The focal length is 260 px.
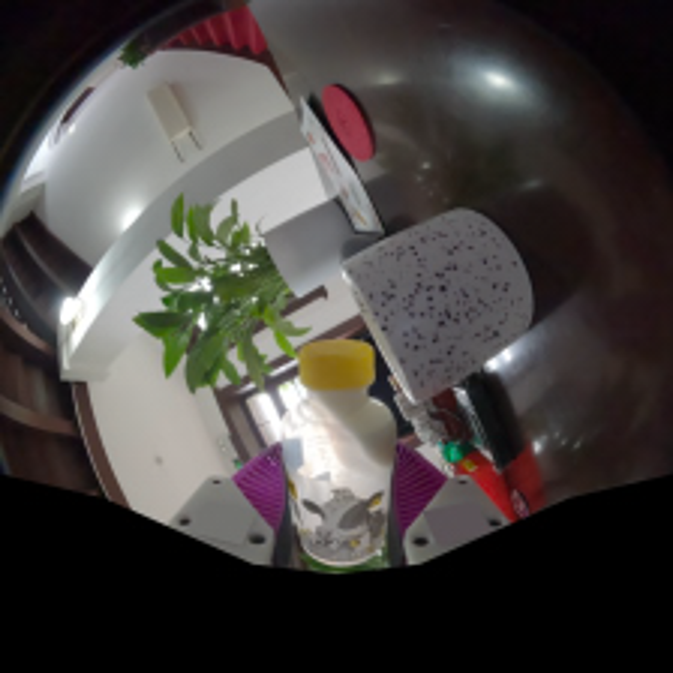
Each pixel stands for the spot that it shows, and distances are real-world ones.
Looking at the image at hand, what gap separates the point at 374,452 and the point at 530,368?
12.2cm

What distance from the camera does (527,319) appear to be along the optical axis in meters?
0.116

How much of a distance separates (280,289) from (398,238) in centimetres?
43.6

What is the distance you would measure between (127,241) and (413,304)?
5.485 ft

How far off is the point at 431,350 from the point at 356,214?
1.098 ft

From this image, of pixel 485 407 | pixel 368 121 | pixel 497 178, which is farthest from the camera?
pixel 485 407

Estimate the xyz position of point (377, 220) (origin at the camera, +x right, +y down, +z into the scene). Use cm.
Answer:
(4.8, -13.9, 29.6)

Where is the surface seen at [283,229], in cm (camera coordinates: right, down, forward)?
(-10.0, -19.8, 45.9)

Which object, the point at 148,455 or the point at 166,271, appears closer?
the point at 166,271

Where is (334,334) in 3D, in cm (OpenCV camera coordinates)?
(-3.1, -0.8, 327.4)

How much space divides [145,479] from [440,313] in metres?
2.976

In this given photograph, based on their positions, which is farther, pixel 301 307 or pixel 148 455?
pixel 301 307

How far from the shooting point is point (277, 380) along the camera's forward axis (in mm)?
3707

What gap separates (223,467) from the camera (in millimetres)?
3173

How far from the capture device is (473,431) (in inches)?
10.72

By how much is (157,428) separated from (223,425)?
1.091 meters

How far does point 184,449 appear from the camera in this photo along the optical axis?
2.641 metres

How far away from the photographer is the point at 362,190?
0.917 feet

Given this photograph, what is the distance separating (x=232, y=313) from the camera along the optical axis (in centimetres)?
52.6

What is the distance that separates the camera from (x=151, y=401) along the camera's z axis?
8.168 ft

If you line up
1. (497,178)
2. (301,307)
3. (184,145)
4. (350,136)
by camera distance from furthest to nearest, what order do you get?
(301,307)
(184,145)
(350,136)
(497,178)

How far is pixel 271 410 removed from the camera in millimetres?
3704

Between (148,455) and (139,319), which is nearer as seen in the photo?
(139,319)
